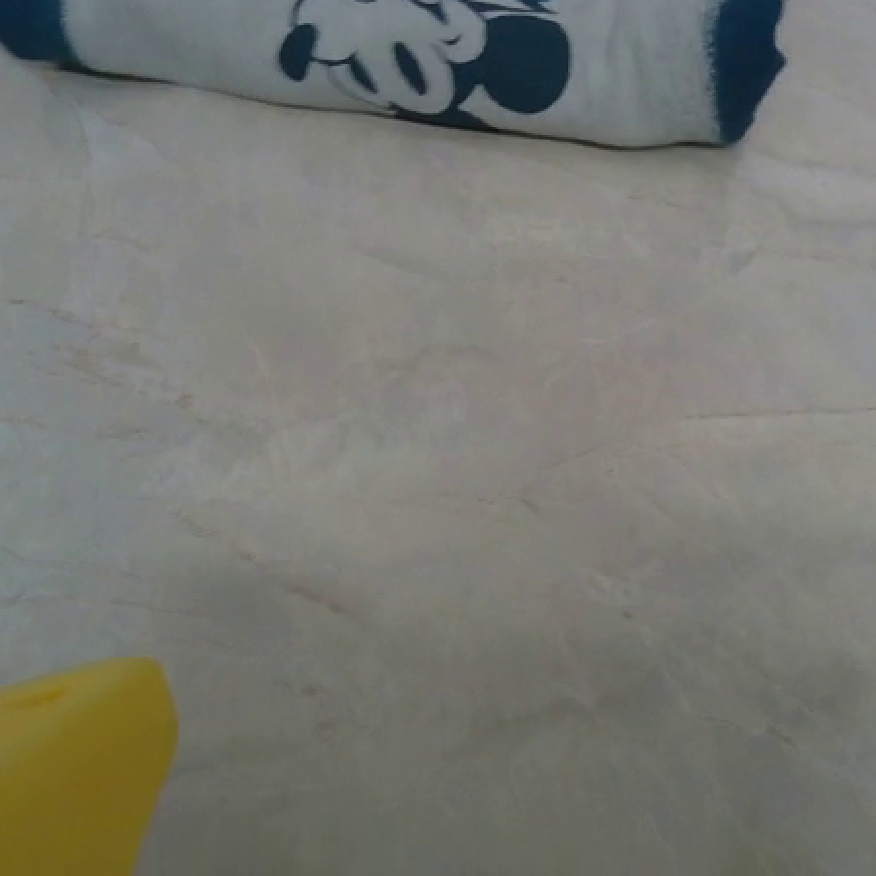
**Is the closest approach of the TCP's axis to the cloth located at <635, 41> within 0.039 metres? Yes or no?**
no

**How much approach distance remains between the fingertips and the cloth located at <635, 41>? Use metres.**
0.150

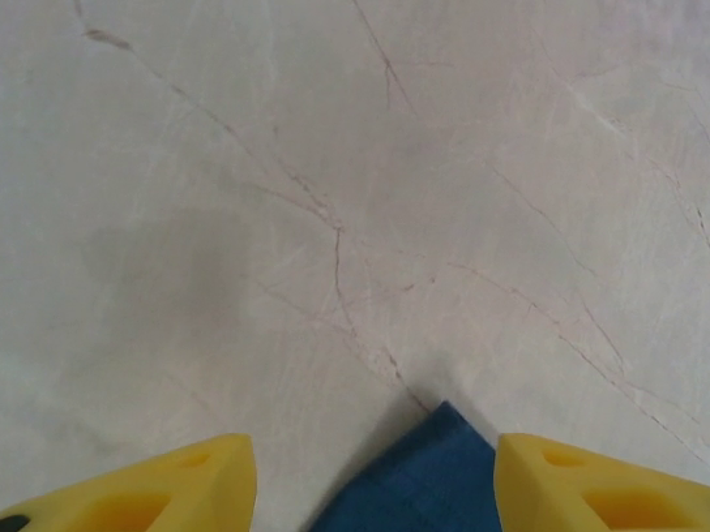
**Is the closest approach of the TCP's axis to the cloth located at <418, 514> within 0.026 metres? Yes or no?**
no

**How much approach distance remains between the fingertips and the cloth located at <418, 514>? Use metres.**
0.020

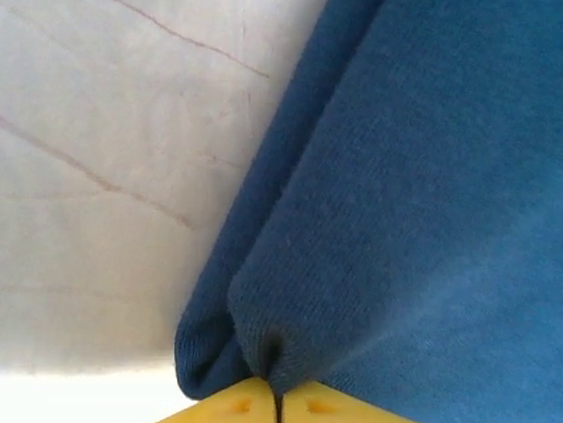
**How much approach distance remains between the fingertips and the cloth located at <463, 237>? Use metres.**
0.015

